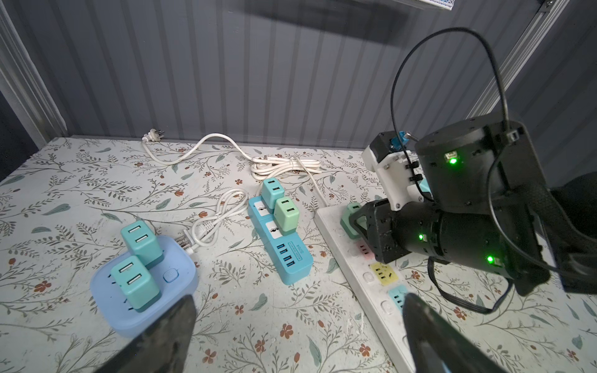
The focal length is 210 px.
Of the spot at pixel (87, 169) and the spot at pixel (344, 90), which sits deeper in the scene? Answer in a sentence.
Comparing the spot at pixel (87, 169) with the spot at pixel (344, 90), the object at greater depth is the spot at pixel (344, 90).
Could you work out the distance between the spot at pixel (363, 308) and the spot at pixel (187, 123)? Answer in a sentence.
The real-world distance between the spot at pixel (363, 308) and the spot at pixel (187, 123) is approximately 0.570 m.
Would you say the spot at pixel (454, 277) sits under 0.7 m away from the camera? Reply YES or NO.
YES.
Give me the range from the camera to the spot at pixel (363, 308). Answer in a sentence.
The range from the camera to the spot at pixel (363, 308) is 0.307 m.
At what distance from the camera does the spot at pixel (187, 123) appear? Answer in a sentence.
Seen from the camera, the spot at pixel (187, 123) lies at a depth of 0.560 m.
is the spot at pixel (134, 65) further away than 0.2 m from cam
Reply YES or NO.
YES.
In this picture, how far from the camera is the spot at pixel (539, 40)? Answer in a sentence.
From the viewpoint of this photo, the spot at pixel (539, 40) is 0.573 m away.
What's the length of the vector from the spot at pixel (134, 65) to the spot at pixel (539, 40)? Answer in a sentence.
The real-world distance between the spot at pixel (134, 65) and the spot at pixel (539, 40) is approximately 1.034 m.
